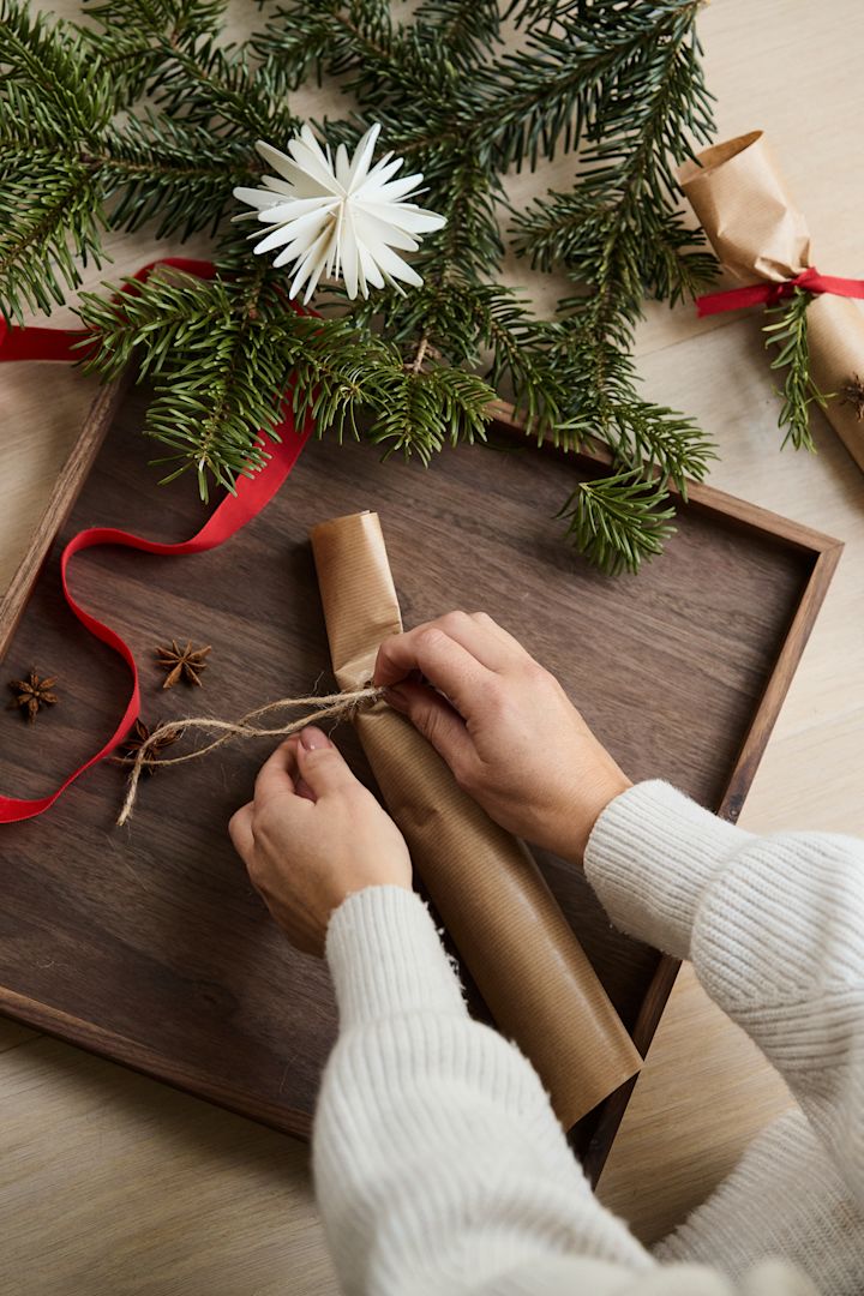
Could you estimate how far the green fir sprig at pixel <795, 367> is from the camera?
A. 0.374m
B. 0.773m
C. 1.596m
B. 0.773m
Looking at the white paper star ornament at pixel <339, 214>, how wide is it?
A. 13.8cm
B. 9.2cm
B. 9.2cm
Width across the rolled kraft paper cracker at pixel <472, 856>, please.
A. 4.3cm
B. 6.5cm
A. 4.3cm
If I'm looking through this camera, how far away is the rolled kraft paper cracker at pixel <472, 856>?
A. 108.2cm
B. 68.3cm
B. 68.3cm
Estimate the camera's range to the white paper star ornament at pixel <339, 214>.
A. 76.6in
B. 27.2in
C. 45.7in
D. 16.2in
B. 27.2in
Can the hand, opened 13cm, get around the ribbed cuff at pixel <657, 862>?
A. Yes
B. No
A. Yes
